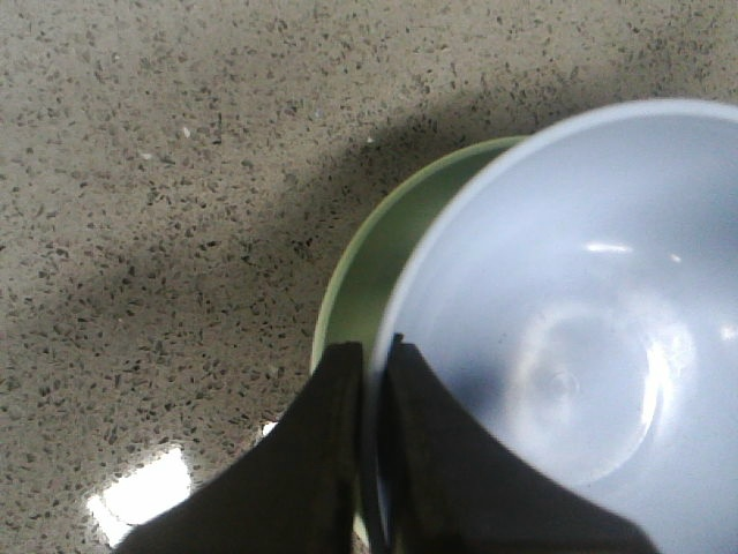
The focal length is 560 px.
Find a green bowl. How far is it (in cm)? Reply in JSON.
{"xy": [370, 266], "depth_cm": 17.1}
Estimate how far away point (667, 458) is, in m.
0.164
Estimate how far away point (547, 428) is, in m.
0.163
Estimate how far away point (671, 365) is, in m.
0.166
